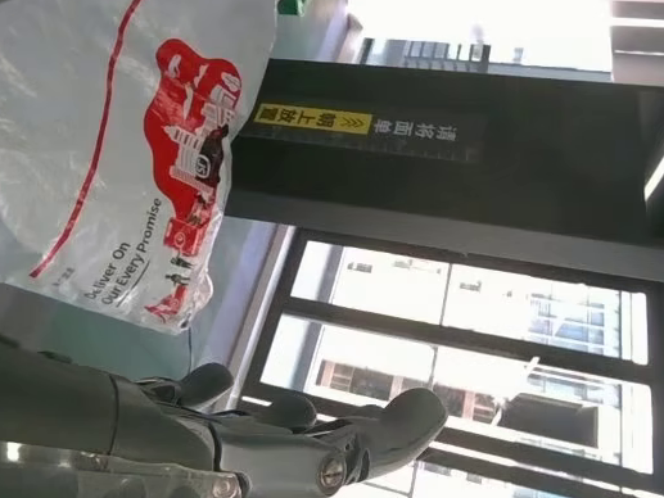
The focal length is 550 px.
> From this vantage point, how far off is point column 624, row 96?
Its depth is about 37.4 centimeters.
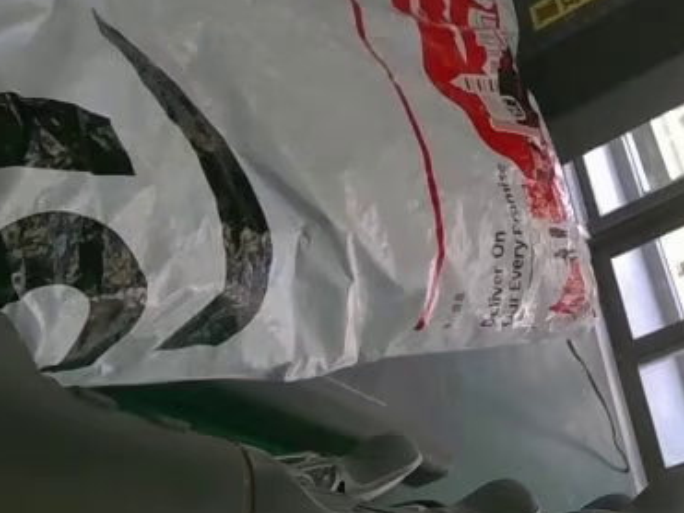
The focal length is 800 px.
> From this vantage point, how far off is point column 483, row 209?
Its depth is about 34.7 centimeters.
